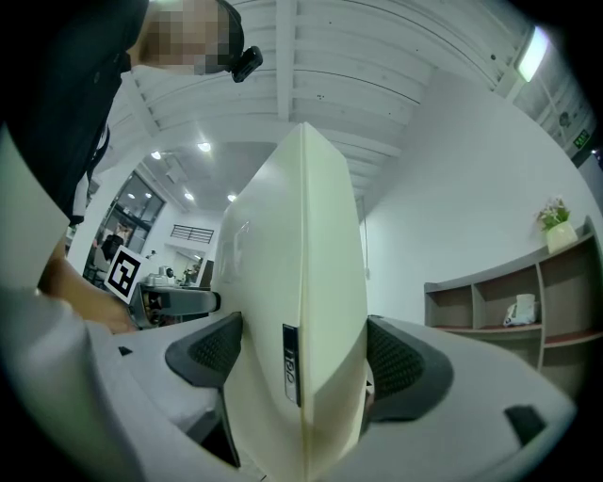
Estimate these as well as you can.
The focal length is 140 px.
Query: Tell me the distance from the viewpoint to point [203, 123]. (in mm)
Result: 1261
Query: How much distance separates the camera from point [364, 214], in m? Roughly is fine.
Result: 2.18
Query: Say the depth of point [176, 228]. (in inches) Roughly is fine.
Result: 227
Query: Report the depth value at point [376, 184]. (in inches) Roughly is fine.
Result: 73
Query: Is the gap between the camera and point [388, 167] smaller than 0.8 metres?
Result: no
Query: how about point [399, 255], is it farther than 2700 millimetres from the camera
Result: no
